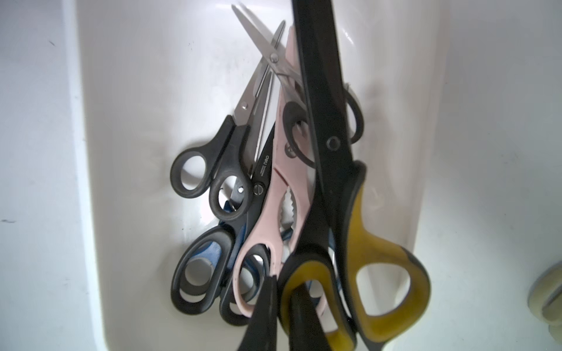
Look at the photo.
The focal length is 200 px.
**Seen from the camera, which is farther off, the black-and-yellow scissors at (332,142) or the spot at pixel (264,68)?
a) the spot at pixel (264,68)
b) the black-and-yellow scissors at (332,142)**
a) the spot at pixel (264,68)

**What's nearer the camera in this picture, the spot at pixel (61,166) or the spot at pixel (504,192)?
a) the spot at pixel (61,166)
b) the spot at pixel (504,192)**
a) the spot at pixel (61,166)

**Relative to the camera, is the spot at pixel (314,267) farther off than the spot at pixel (55,281)?
a) Yes
b) No**
b) No

**Measure how far the spot at pixel (504,192) and the black-and-yellow scissors at (332,142) are from each other.
a) 4 in
b) 8 in**
b) 8 in

**depth of the spot at pixel (512,27)
a) 23 in
b) 47 in
c) 12 in
d) 6 in**
d) 6 in

**Give me the range from the camera to the spot at pixel (50,85).
a) 5 in
b) 3 in**
a) 5 in

**how far is the spot at pixel (314,267) from the spot at pixel (61,166) in real life
a) 7 in
b) 13 in**
a) 7 in

